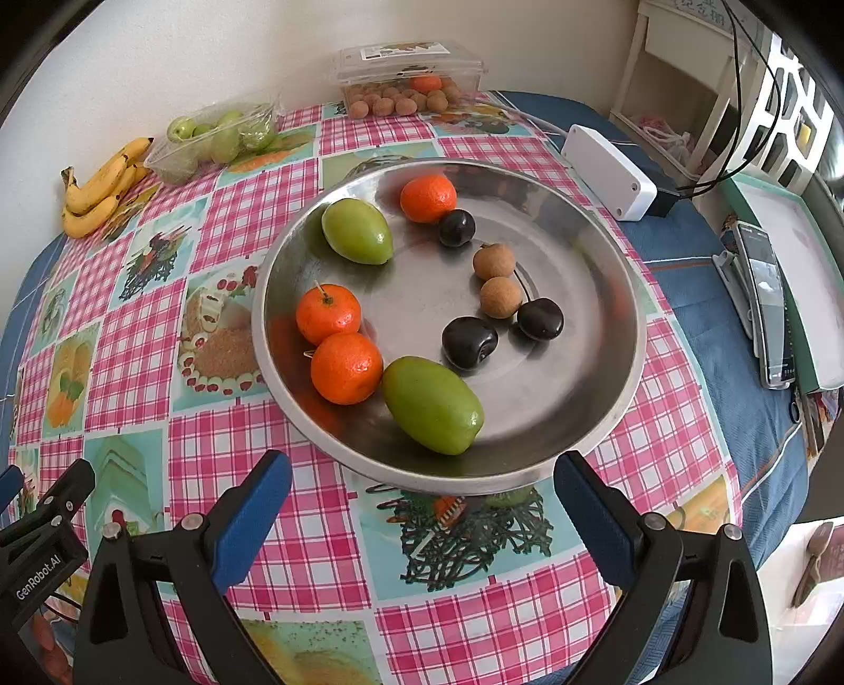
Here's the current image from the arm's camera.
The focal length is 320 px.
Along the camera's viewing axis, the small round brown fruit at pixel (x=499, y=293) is 0.18 m out.
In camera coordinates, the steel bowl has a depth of 0.17 m.
